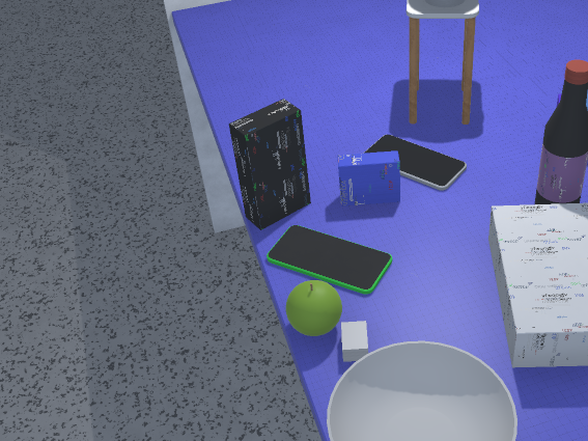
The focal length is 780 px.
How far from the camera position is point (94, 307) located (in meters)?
1.900

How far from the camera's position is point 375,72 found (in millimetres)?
1403

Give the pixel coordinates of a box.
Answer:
(575, 286)

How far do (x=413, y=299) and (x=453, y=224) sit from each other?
15.3 centimetres

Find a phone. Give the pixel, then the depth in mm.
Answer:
(421,162), 1177 mm

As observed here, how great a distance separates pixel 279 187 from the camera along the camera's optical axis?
1.085 meters

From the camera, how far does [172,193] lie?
86.87 inches

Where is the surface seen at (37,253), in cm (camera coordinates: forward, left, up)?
(206.9, 65.7, -8.5)

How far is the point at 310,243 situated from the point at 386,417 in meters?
0.295

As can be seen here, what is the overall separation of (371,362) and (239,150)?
13.54 inches

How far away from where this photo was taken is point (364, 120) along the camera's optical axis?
1289 millimetres

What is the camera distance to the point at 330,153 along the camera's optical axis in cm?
123.0

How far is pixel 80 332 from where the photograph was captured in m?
1.844

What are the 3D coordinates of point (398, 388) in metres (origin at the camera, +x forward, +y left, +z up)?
(0.866, -0.117, -0.187)

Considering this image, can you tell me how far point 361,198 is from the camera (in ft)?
3.672
